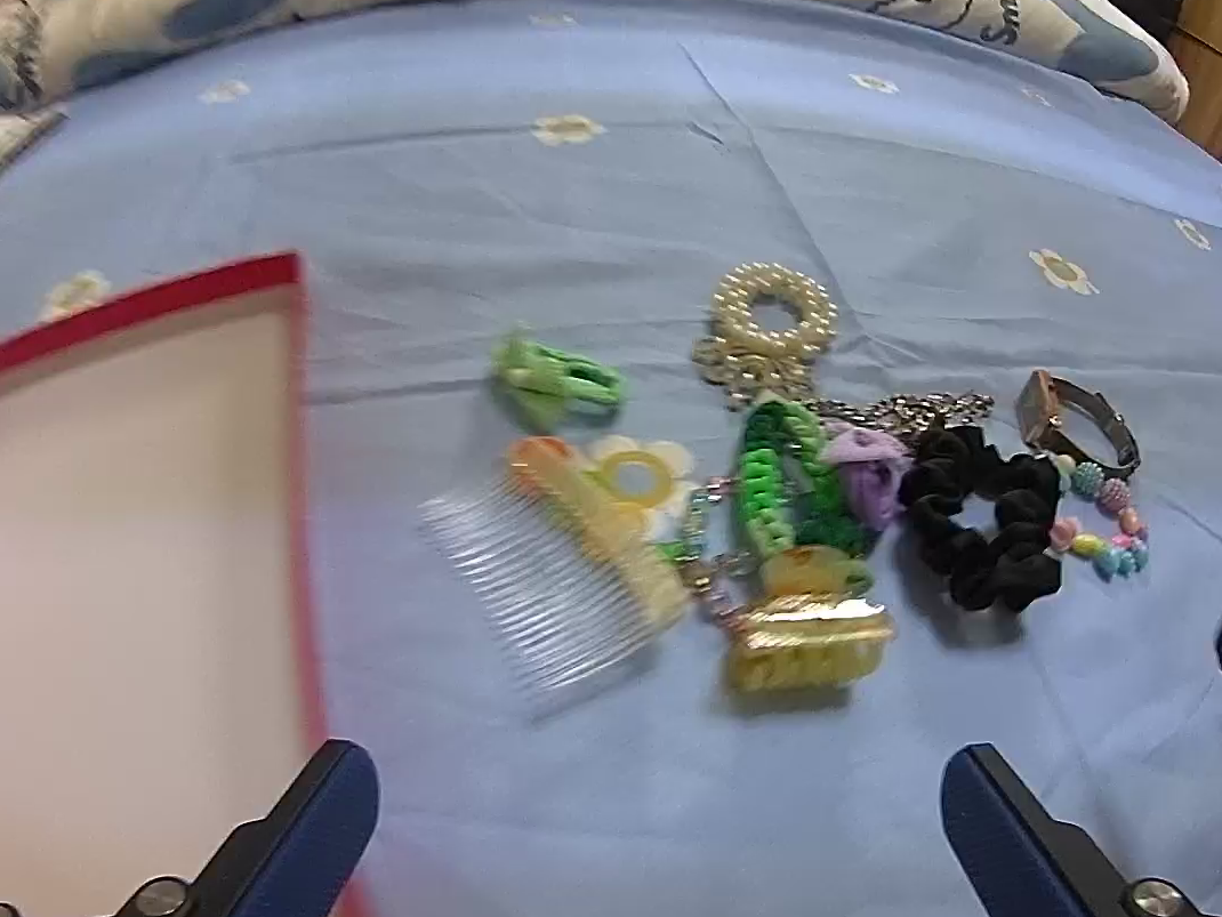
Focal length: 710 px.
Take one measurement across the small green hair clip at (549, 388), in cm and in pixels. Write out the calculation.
Real span ≈ 4.6 cm
Endpoints: (493, 364), (608, 414)
Span in the image = √((608 − 493)² + (414 − 364)²) = 125 px
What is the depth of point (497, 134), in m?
0.382
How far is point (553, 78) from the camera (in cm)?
45.1
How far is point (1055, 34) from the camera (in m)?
0.693
